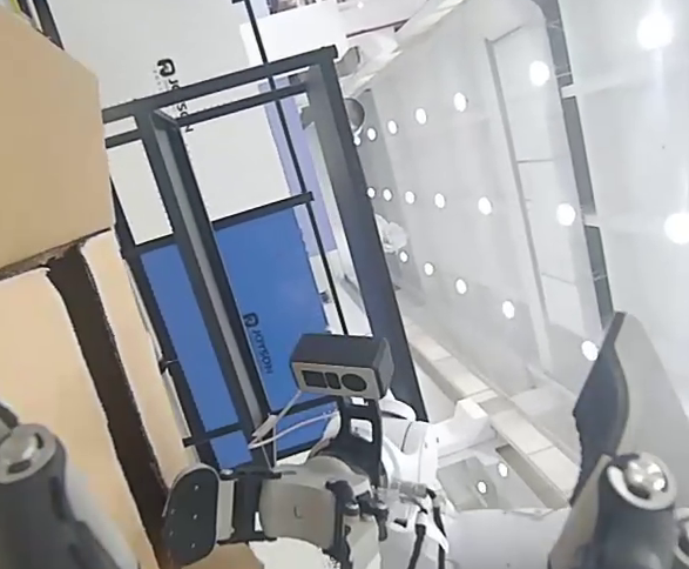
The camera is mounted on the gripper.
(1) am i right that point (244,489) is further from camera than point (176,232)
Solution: no
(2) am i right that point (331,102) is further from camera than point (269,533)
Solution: yes
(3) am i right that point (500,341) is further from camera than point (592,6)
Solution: yes
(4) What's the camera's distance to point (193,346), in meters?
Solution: 3.226m
